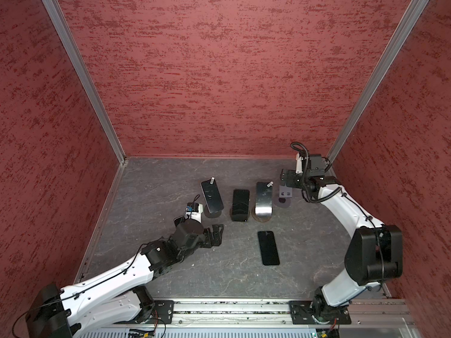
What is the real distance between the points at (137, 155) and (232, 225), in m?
0.702
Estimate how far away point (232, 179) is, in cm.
114.3
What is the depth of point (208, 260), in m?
0.874
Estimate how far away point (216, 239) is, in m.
0.688
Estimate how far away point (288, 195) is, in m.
0.997
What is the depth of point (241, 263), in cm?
86.9
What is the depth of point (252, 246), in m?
0.911
